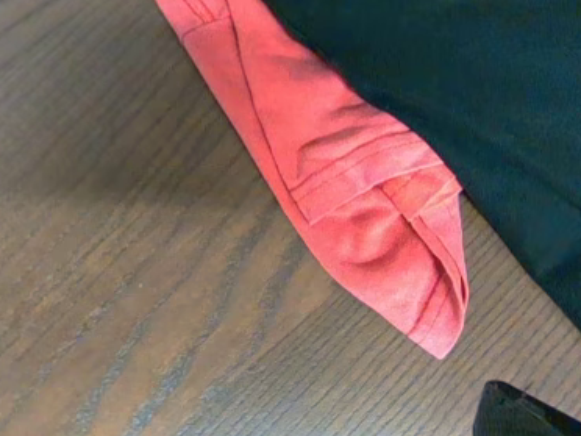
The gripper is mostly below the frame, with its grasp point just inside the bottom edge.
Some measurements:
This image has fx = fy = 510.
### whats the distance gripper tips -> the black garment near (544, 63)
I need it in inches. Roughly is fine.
9 inches

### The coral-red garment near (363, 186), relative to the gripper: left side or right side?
right

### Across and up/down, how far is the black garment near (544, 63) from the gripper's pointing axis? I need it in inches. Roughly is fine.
right 6 inches / up 2 inches

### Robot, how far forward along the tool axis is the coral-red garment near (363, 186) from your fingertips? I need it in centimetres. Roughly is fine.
13 centimetres

